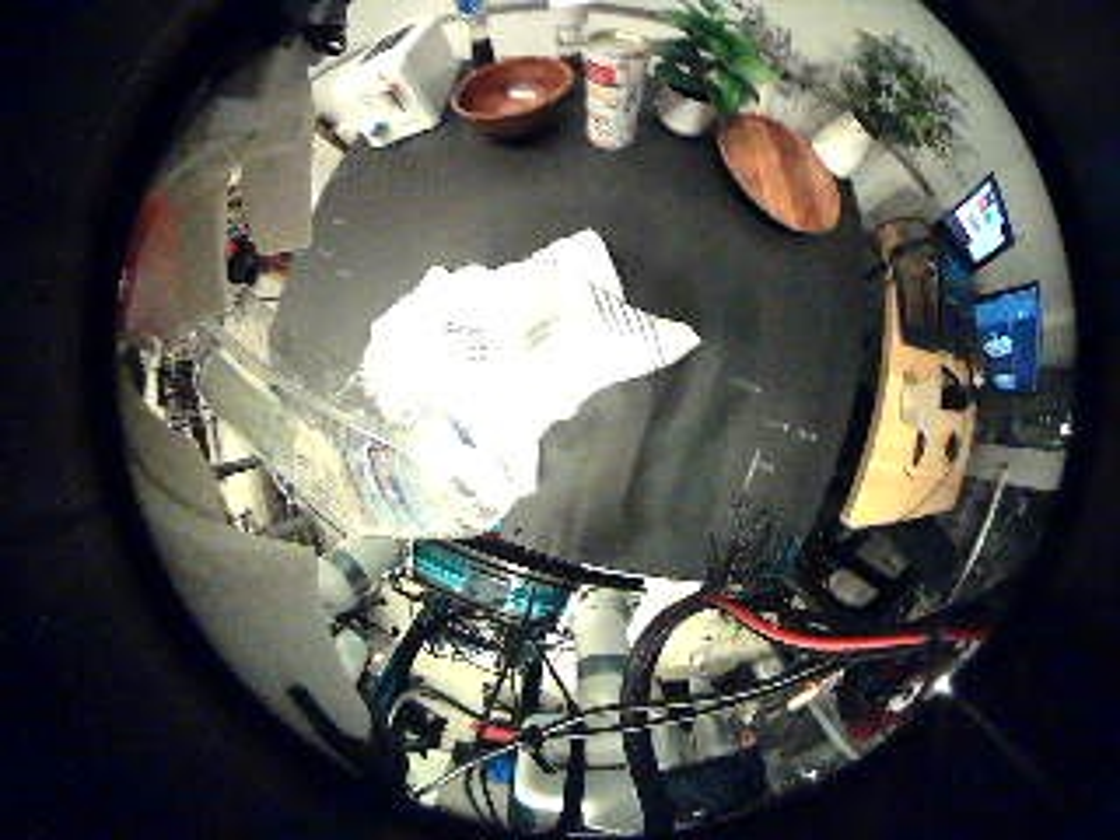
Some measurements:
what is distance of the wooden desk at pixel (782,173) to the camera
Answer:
0.322 m.
